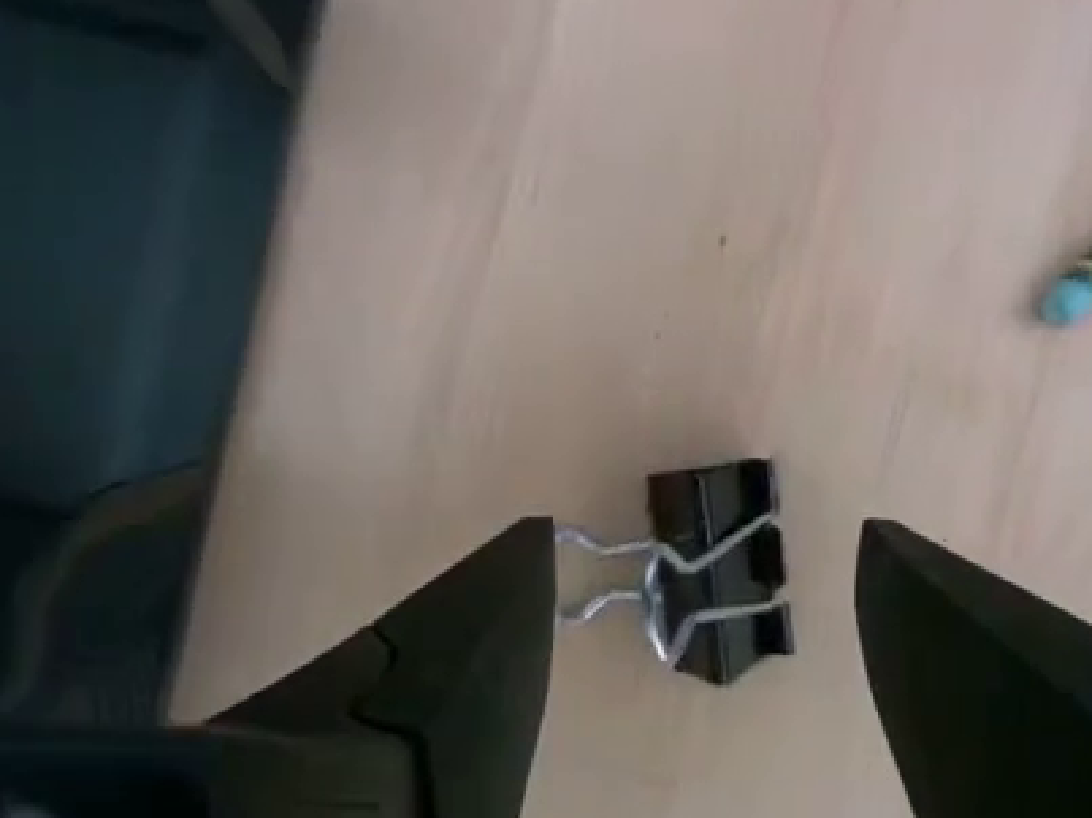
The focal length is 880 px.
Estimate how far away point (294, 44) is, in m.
0.133
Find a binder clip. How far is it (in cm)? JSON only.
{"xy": [708, 594], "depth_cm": 14.2}
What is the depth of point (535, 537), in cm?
9.8
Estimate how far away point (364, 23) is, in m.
0.140
